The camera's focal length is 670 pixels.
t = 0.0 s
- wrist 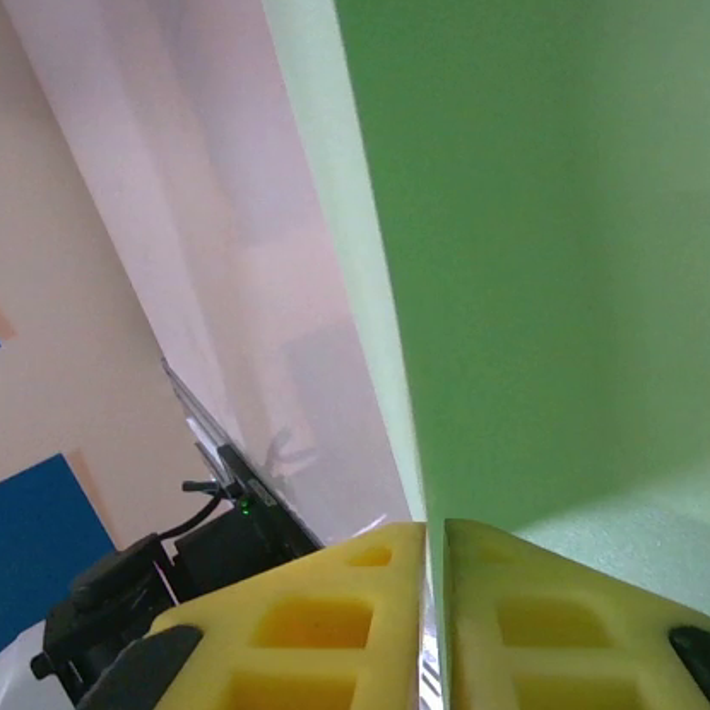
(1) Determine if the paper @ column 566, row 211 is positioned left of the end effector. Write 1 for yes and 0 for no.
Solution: 0
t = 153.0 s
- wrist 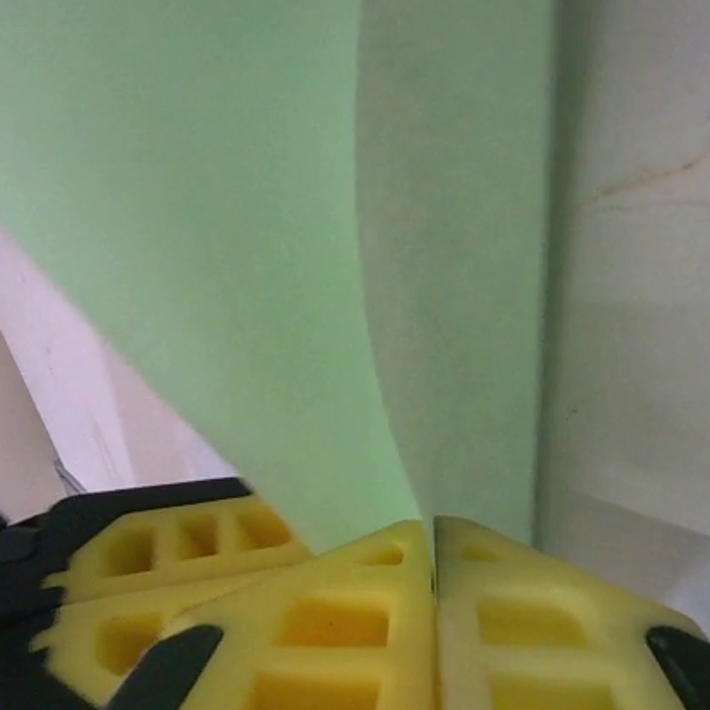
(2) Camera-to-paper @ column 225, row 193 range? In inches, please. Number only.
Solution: 4.7
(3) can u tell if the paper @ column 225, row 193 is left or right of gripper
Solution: left
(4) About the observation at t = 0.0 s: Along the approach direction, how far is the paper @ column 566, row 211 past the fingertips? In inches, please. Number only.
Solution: 0.5
